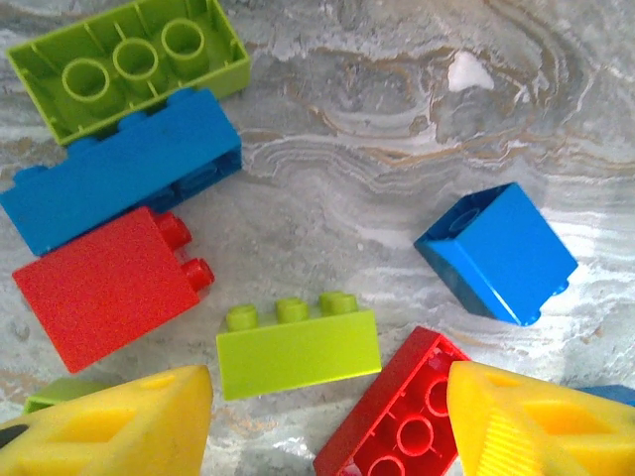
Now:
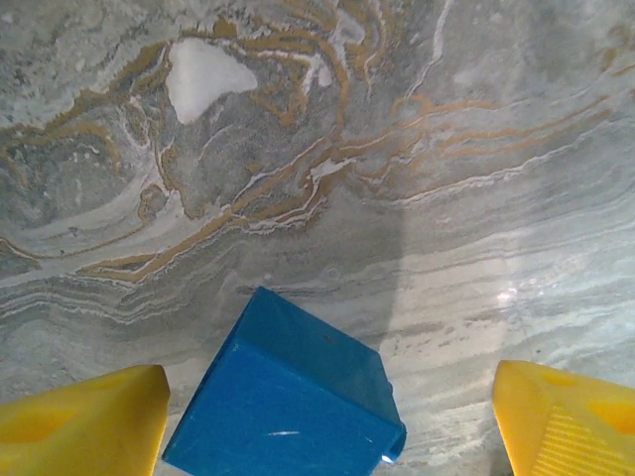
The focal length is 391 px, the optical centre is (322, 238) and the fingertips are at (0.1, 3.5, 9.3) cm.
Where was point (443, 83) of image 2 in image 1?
[578, 124]
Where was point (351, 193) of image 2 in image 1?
[524, 162]
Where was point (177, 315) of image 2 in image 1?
[409, 197]
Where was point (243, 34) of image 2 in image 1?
[493, 61]
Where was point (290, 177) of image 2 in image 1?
[496, 140]
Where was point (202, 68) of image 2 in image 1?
[469, 68]
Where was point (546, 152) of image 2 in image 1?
[618, 176]
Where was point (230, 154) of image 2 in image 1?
[469, 116]
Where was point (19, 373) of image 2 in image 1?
[288, 201]
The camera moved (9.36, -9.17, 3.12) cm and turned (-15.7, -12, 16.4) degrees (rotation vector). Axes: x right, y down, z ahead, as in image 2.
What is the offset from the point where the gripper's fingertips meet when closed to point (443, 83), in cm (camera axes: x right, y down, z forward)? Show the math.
Match in image 1: (578, 124)
Lens distortion: small
Without the rotation = (578, 124) rotated by (15.7, 12, -16.4) degrees = (699, -159)
Disparity in x = 699 - 443 = 256 px
Pixels from centre = 699 - 322 = 377 px
Depth = (focal length * move right - pixels from centre * move ahead) / disparity = (391 * 9.36 - 377 * 3.12) / 256 = (3659.76 - 1176.24) / 256 = 2483.52 / 256 = 9.7 cm
Right of the camera = (x - centre x) * depth / focal length = (443 - 322) * 9.7 / 391 = 3.0 cm
Down from the camera = (y - centre y) * depth / focal length = (83 - 238) * 9.7 / 391 = -3.8 cm
From the fingertips = (right, down, depth) - fingertips = (3.0, -3.8, 9.7) - (0.1, 3.5, 9.3) = (2.9, -7.3, 0.4) cm
Between the fingers? no
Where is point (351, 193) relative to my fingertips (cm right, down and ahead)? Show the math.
Match in image 1: (524, 162)
Lens distortion: small
Without the rotation = (524, 162) rotated by (15.7, 12, -16.4) degrees = (621, -67)
Disparity in x = 621 - 351 = 270 px
Pixels from centre = 621 - 322 = 299 px
Depth = (focal length * move right - pixels from centre * move ahead) / disparity = (391 * 9.36 - 299 * 3.12) / 270 = (3659.76 - 932.88) / 270 = 2726.88 / 270 = 10.1 cm
Right of the camera = (x - centre x) * depth / focal length = (351 - 322) * 10.1 / 391 = 0.7 cm
Down from the camera = (y - centre y) * depth / focal length = (193 - 238) * 10.1 / 391 = -1.2 cm
From the fingertips = (right, down, depth) - fingertips = (0.7, -1.2, 10.1) - (0.1, 3.5, 9.3) = (0.6, -4.7, 0.8) cm
Between the fingers? no
